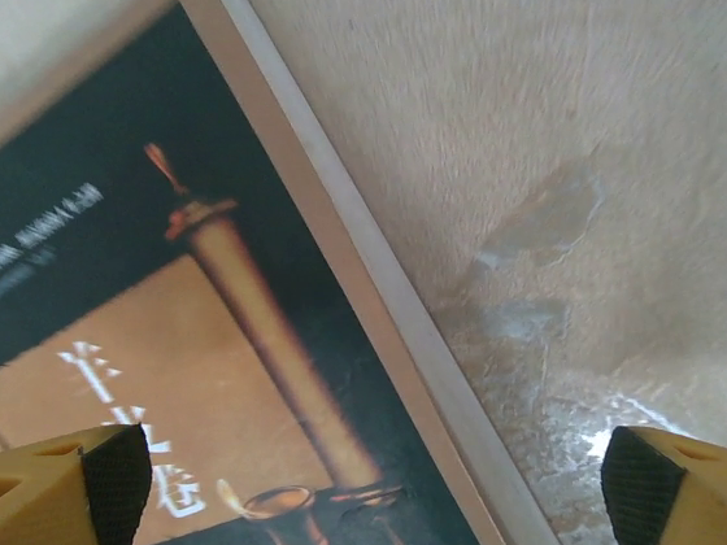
Give the depth of point <678, 515> relative to the camera. In metres, please. Answer in a sentence.
Answer: The camera is separated from point <678, 515> by 0.072 metres.
Distance of point <371, 234> from the lens? In metres, please. Answer in a sentence.
Answer: Point <371, 234> lies at roughly 0.104 metres from the camera.
Find the depth of point <336, 104>. In metres, please. Answer in a sentence.
Answer: The scene depth at point <336, 104> is 0.105 metres.
